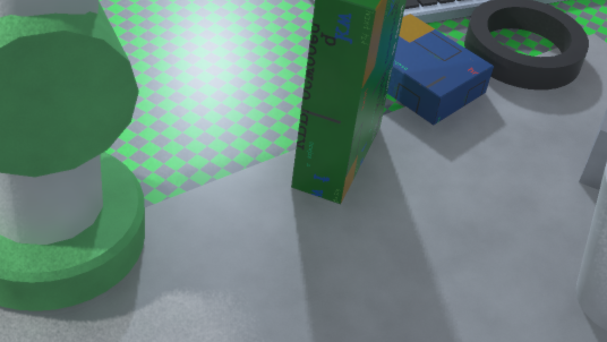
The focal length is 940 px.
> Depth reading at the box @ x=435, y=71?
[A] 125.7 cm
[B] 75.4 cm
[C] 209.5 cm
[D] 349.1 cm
[B]
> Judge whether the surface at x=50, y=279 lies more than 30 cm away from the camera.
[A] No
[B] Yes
[B]
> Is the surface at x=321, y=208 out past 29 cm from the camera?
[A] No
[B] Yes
[B]
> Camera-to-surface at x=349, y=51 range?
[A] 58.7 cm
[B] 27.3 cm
[A]
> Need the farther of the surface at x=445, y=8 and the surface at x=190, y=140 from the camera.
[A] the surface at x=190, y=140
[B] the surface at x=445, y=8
[B]
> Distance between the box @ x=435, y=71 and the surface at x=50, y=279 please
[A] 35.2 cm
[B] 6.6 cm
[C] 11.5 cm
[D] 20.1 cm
[A]
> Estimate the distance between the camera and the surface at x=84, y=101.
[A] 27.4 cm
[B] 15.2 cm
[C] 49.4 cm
[C]
